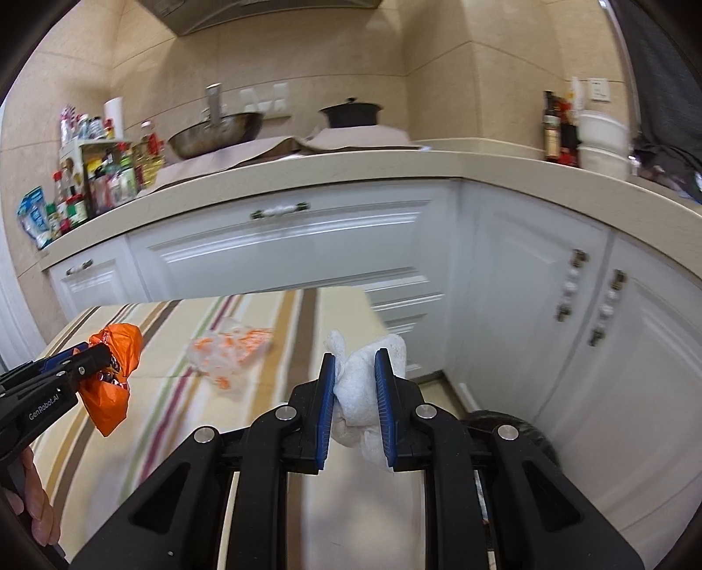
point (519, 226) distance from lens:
42.4 cm
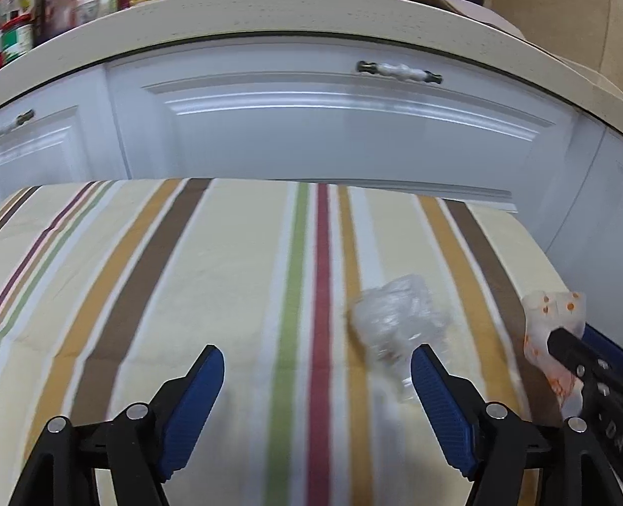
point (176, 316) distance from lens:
18.8 cm
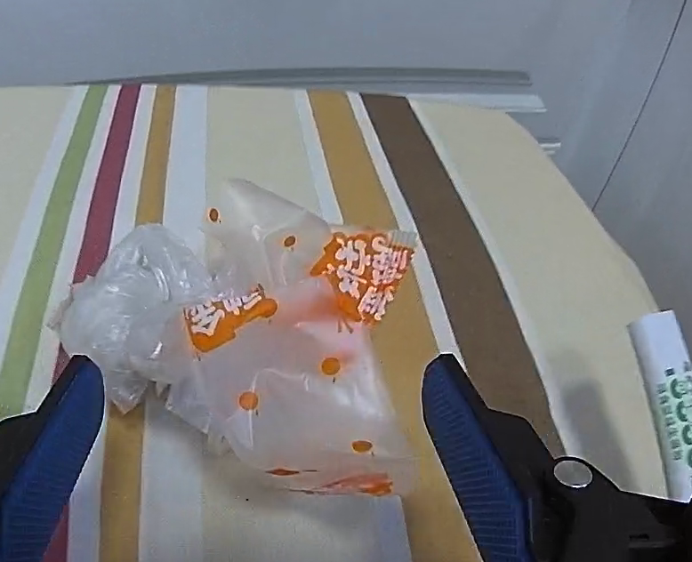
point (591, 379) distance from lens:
19.9 cm
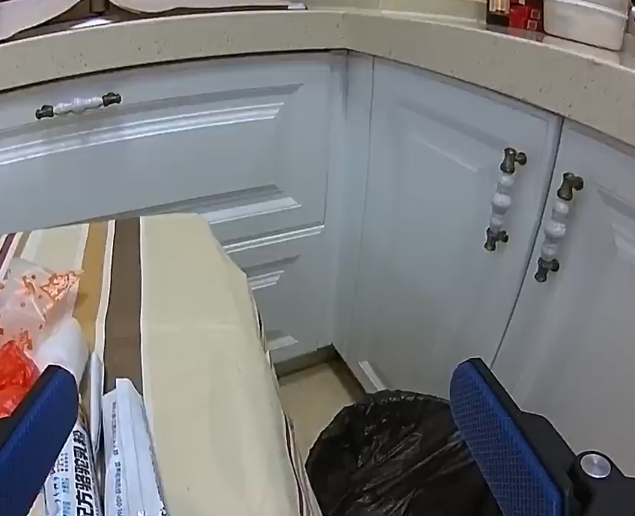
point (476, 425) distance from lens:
9.9 cm
